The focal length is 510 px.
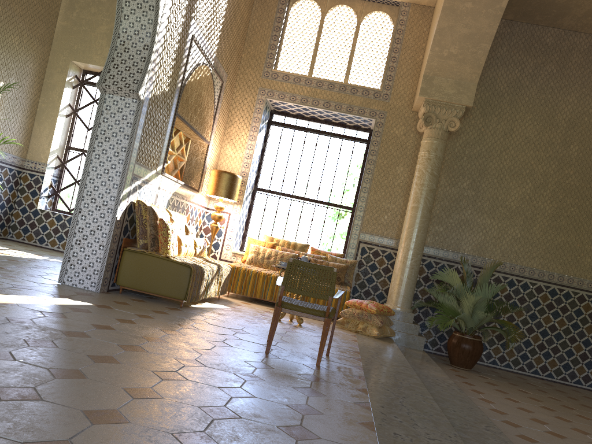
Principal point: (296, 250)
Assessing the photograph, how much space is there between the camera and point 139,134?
824 centimetres

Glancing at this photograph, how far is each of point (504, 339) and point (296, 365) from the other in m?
8.09

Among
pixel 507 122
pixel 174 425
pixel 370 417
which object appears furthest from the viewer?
pixel 507 122

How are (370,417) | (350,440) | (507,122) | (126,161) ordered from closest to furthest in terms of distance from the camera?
(350,440) < (370,417) < (126,161) < (507,122)

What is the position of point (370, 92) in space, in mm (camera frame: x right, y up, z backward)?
(1848, 3926, -12734)

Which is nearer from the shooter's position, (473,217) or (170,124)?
(170,124)

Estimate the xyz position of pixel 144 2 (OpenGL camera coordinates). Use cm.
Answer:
(-235, 386, -794)

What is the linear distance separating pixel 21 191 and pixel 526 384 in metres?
13.2

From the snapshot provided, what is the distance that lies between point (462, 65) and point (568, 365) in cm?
739

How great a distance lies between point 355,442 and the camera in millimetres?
3775

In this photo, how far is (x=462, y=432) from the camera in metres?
5.37

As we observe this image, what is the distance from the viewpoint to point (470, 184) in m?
12.5

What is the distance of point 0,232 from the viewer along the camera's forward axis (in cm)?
1315

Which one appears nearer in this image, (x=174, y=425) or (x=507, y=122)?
(x=174, y=425)

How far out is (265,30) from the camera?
13.0 m

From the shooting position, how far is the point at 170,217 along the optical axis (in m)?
9.33

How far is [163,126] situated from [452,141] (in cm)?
708

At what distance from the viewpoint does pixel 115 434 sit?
2989mm

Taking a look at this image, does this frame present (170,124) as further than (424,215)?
No

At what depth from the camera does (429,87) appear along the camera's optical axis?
11509 millimetres

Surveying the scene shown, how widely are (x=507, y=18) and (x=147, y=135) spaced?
9303 mm

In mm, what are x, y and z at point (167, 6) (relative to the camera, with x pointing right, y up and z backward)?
(-2072, 3930, -8246)

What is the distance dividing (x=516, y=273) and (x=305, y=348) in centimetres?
729
